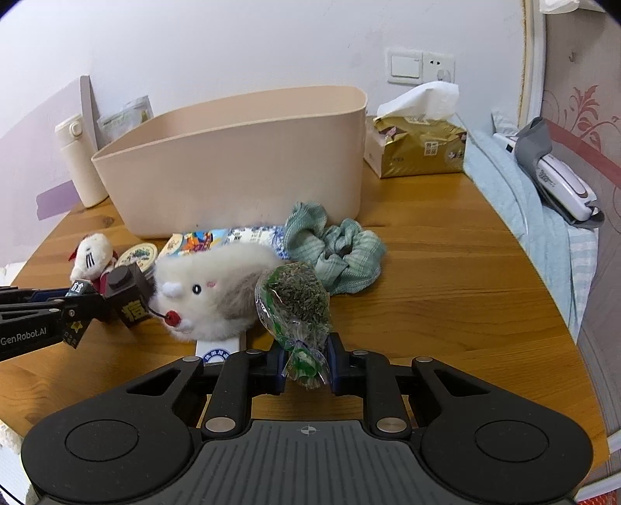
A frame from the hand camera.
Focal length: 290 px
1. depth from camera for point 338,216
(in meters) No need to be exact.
0.27 m
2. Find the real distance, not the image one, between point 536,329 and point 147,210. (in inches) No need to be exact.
15 in
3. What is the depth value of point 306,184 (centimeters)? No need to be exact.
24 cm
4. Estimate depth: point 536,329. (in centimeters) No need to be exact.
17 cm
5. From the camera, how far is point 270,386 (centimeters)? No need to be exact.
9 cm
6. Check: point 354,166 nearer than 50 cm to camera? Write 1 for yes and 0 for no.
1
